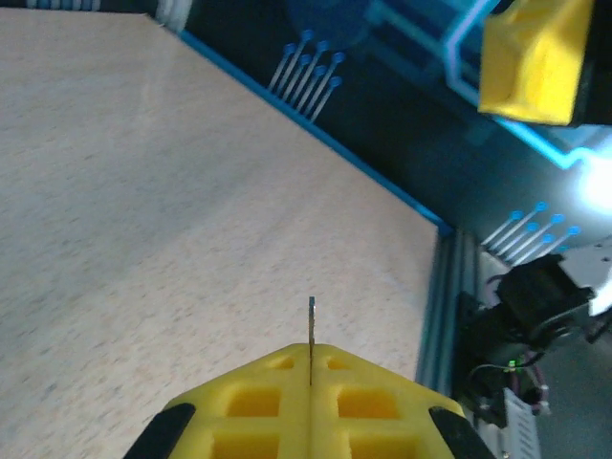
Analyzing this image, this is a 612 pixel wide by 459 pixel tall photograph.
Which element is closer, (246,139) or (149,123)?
(149,123)

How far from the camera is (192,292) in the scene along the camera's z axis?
33.8 centimetres

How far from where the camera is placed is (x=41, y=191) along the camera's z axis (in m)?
0.332

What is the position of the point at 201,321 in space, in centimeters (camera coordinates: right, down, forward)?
(-9.0, 8.0, 32.1)

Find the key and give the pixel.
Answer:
[311,328]

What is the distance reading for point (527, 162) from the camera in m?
0.647

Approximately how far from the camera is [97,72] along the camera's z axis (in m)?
0.504

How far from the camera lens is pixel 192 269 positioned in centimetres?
35.6

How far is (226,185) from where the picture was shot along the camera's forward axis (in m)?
0.470

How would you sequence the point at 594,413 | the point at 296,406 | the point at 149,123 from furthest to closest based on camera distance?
the point at 594,413
the point at 149,123
the point at 296,406

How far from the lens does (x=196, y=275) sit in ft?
1.155

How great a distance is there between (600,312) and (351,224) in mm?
309

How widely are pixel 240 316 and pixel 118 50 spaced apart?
48.4 cm

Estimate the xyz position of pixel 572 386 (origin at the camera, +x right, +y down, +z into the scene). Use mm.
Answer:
(394, 233, 545)

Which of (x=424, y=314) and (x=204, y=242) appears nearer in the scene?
(x=204, y=242)

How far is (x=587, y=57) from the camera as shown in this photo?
0.154m

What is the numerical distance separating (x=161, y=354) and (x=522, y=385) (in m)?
0.455

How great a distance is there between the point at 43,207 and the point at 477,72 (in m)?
0.646
